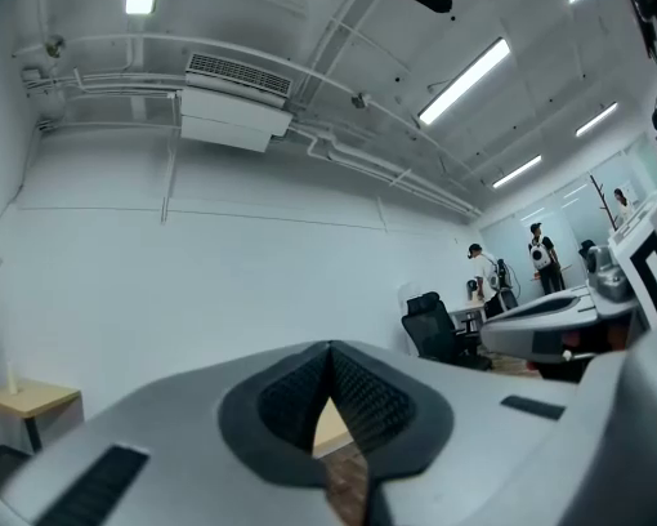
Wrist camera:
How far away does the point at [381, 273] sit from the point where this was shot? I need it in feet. Its depth is about 7.1 ft.
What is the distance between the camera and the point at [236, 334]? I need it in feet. Estimated at 4.0 ft.
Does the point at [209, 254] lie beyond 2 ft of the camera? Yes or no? Yes
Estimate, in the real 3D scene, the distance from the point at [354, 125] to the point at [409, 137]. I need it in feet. roughly 4.7 ft
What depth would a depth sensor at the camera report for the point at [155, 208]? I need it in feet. Roughly 3.7 ft from the viewpoint.
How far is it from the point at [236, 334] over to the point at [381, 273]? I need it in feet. I'd say 5.2 ft.
